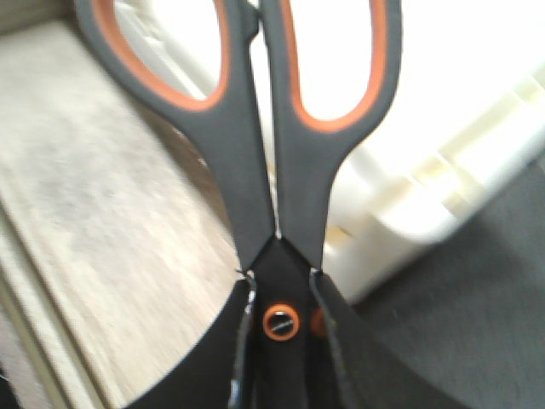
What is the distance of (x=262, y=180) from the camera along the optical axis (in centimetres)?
11.1

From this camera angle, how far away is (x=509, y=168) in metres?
0.202

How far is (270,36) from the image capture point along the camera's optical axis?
10.6 centimetres

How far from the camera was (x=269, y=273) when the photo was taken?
0.113 m

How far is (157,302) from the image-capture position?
0.269 metres

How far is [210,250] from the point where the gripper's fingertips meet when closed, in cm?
18.2

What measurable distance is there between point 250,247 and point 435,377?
0.239 metres

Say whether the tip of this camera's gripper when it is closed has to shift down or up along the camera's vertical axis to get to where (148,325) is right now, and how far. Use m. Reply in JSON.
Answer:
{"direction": "down", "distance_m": 0.050}

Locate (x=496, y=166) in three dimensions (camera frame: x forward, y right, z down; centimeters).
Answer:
(19.5, 10.3, -1.3)

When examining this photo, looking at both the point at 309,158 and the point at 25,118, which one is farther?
the point at 25,118

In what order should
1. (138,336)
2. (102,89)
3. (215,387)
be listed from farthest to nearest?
(102,89) > (138,336) > (215,387)

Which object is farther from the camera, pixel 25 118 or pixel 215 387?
pixel 25 118

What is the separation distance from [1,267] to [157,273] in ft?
0.289

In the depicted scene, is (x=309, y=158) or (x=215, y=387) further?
(x=309, y=158)

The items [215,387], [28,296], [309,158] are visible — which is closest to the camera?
[215,387]

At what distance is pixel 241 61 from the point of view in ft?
0.341

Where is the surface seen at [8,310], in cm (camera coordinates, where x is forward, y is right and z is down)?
(21.8, -13.9, 6.0)

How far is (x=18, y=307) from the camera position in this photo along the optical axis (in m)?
0.222

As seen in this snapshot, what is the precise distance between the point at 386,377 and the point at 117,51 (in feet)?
0.306

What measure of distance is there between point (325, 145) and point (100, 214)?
22.6 centimetres

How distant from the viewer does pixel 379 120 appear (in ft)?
0.355

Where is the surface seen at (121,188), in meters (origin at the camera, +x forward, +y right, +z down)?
(0.300, -0.111, -0.005)

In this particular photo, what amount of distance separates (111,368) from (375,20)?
0.236 metres

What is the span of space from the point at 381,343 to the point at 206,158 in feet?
0.201

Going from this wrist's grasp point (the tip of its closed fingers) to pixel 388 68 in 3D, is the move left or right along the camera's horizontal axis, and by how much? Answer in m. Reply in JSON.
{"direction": "right", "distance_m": 0.028}

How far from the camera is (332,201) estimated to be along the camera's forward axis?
0.608 feet

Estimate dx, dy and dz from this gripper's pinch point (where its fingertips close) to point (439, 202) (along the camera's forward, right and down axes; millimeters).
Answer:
(68, 72, -29)
